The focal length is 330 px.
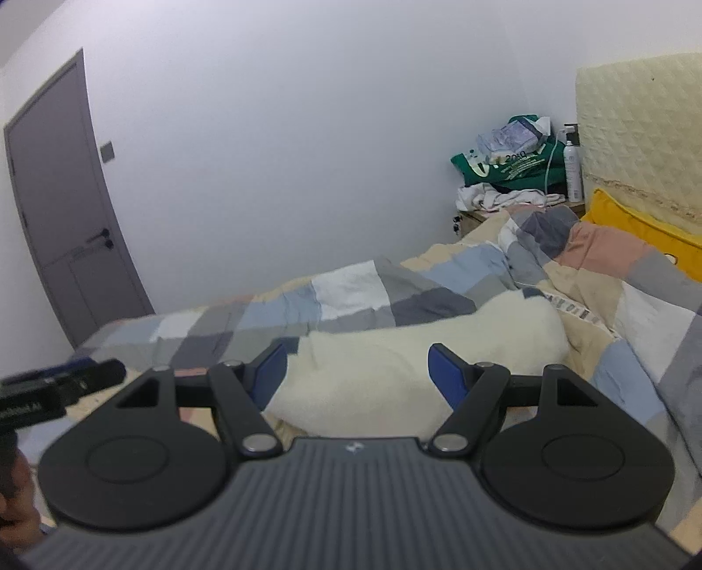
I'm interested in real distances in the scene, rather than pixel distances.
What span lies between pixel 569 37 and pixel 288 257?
4.779ft

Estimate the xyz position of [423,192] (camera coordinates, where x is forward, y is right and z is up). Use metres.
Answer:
(1.332, 0.281, 0.347)

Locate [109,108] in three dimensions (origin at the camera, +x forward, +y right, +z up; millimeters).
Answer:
(1104, -1223, 817)

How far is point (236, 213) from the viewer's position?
133.4 cm

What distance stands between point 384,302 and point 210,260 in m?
1.00

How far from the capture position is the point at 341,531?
1.42 inches

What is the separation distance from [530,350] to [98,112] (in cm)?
192.6

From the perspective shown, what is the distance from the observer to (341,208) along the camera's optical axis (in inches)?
53.07

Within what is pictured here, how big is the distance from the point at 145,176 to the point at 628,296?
5.649 ft

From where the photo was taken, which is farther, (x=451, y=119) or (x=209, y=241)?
(x=209, y=241)

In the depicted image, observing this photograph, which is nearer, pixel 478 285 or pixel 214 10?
pixel 478 285

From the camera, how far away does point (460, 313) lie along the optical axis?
2.015ft

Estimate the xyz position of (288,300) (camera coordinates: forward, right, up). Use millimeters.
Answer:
(892, -191, -71)

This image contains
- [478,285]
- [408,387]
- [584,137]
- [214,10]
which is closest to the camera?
[408,387]

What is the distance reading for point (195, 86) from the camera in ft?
3.68

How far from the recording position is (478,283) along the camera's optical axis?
2.247ft

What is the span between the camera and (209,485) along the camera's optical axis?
0.139ft

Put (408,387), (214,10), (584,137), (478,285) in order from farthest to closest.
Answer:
(214,10) → (584,137) → (478,285) → (408,387)

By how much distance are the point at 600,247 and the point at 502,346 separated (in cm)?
31.6

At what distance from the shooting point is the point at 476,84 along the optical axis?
1.16 metres

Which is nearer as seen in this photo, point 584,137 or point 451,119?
point 584,137

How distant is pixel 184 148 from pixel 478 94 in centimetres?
129.8

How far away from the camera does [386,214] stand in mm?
1363
